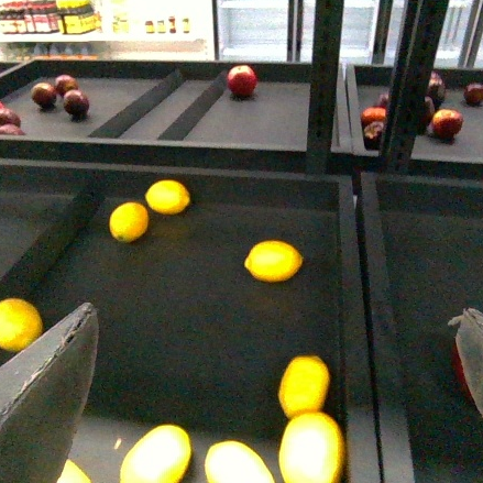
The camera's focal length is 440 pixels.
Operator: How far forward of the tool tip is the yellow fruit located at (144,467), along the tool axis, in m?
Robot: 0.180
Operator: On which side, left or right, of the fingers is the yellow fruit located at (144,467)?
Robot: left
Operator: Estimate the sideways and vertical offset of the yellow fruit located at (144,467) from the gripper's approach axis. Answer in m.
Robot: left 0.106, down 0.360
